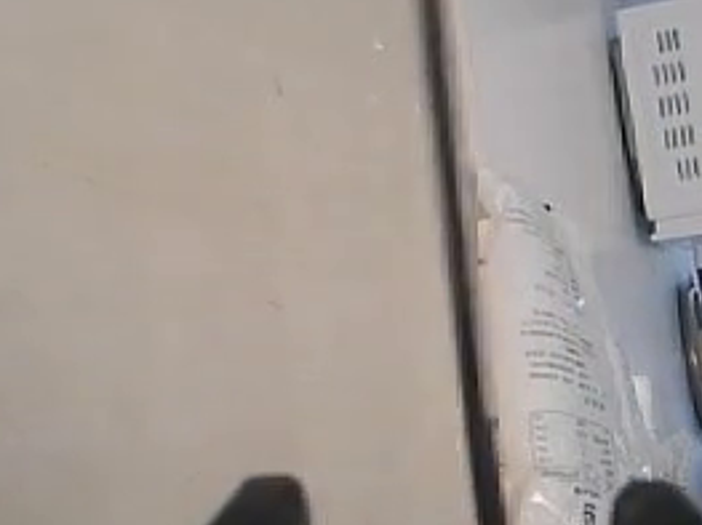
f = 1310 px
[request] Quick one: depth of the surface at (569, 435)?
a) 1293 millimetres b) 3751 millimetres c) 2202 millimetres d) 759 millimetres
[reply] d
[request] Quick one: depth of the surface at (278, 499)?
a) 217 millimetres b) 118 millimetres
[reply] b
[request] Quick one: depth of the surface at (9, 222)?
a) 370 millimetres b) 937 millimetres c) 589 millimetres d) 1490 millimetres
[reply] a
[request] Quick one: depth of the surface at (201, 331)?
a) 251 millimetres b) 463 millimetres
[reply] b
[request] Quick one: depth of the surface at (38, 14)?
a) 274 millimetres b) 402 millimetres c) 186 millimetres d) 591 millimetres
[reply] b
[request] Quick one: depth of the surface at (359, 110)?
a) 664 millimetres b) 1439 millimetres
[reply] a
